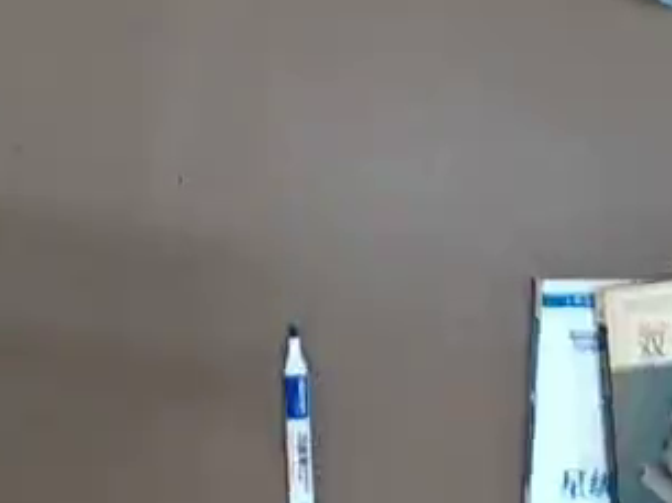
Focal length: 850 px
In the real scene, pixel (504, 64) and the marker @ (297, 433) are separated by 26 cm, point to point.
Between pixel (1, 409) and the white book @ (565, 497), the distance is 36 cm.
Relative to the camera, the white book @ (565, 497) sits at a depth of 54 cm.
